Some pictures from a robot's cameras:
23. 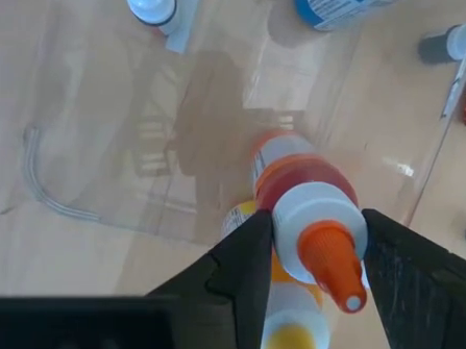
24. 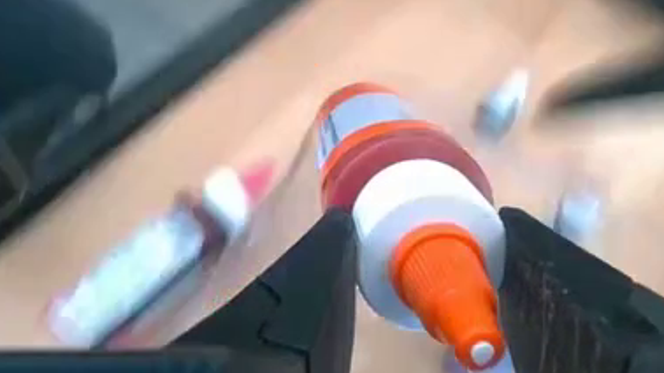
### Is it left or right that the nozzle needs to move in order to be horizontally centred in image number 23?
left

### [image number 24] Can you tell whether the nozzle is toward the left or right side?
right

